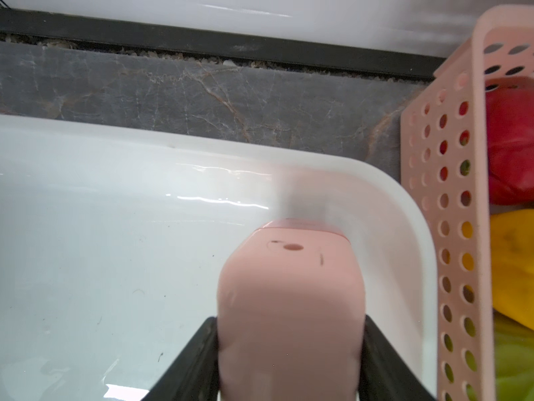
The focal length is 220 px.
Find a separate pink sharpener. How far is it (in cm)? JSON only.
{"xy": [291, 283], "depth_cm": 7.1}
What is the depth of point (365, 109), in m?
0.191
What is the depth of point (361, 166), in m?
0.112
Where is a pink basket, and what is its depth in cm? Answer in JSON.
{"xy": [521, 35], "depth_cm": 11.4}
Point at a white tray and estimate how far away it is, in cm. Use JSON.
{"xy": [113, 216], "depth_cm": 17.0}
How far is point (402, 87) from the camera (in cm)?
19.4
